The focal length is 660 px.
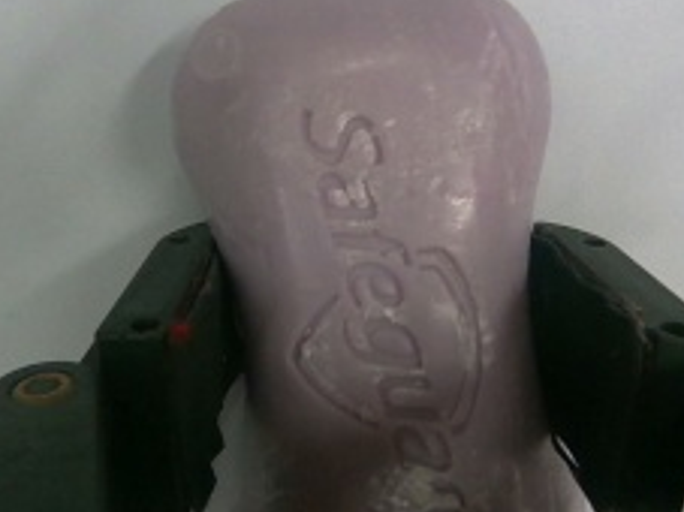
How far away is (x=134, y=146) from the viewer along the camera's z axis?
4.23 inches

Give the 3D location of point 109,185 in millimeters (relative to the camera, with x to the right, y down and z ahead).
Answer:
(-39, -12, 108)

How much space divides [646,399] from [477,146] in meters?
0.03

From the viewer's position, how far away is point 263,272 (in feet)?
0.27

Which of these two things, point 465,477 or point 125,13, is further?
point 125,13

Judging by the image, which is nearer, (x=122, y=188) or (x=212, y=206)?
(x=212, y=206)

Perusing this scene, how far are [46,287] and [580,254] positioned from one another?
8.4 centimetres

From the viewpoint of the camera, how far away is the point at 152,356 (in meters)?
0.07

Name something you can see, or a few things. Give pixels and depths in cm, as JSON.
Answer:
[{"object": "pale lilac soap bar", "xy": [381, 314], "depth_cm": 7.9}]

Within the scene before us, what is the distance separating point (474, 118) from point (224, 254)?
0.04 m

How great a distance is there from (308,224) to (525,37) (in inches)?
1.44

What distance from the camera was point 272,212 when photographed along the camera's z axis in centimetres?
7.9

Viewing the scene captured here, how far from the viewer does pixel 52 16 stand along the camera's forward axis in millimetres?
105

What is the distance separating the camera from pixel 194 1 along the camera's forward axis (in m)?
0.11

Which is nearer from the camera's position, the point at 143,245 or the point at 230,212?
the point at 230,212

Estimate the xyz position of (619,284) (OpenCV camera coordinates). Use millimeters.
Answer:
(33, 3, 79)

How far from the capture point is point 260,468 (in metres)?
0.09

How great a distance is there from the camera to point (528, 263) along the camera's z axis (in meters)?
0.09
